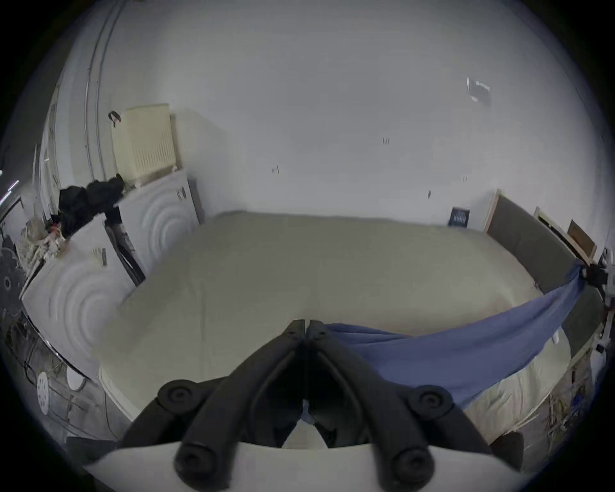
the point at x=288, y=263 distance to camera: 27.4 inches
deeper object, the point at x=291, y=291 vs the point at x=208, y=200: the point at x=208, y=200
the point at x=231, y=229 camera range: 37.0 inches
